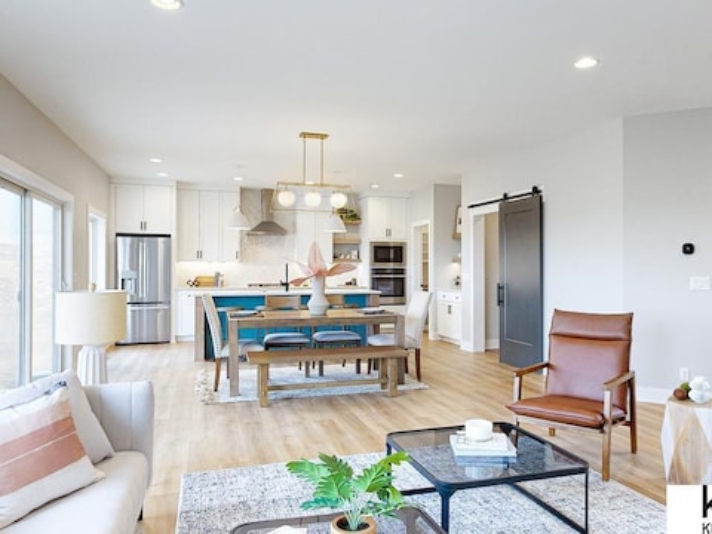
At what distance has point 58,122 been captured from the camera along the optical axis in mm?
5376

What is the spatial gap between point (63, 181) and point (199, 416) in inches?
120

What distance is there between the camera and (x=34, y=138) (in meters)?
4.87

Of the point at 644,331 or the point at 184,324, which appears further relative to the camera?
the point at 184,324

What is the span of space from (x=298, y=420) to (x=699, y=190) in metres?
4.03

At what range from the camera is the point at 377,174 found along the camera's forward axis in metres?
8.10

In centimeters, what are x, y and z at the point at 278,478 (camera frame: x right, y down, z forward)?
(-45, 123, 315)

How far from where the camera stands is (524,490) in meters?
2.76

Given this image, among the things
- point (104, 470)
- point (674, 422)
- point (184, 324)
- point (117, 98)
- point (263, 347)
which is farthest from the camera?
point (184, 324)

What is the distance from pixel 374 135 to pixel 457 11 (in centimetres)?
286

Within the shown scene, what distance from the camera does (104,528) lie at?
1.73 meters

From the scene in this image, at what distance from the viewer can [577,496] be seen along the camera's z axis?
284cm

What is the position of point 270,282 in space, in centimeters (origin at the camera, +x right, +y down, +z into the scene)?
(-157, 29, 1007)

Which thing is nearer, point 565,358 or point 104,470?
point 104,470

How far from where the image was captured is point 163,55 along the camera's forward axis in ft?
11.8

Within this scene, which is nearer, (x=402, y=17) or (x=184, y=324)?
(x=402, y=17)

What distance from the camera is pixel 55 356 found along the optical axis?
5.97 m

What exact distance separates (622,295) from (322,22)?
3658 mm

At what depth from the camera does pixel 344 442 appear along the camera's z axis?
3.79 metres

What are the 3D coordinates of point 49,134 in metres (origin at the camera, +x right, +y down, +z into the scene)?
(-2.94, -1.28, 5.32)

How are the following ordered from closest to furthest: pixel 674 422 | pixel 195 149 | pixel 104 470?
pixel 104 470
pixel 674 422
pixel 195 149

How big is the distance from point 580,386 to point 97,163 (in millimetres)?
6775

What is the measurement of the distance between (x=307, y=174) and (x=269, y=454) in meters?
5.37
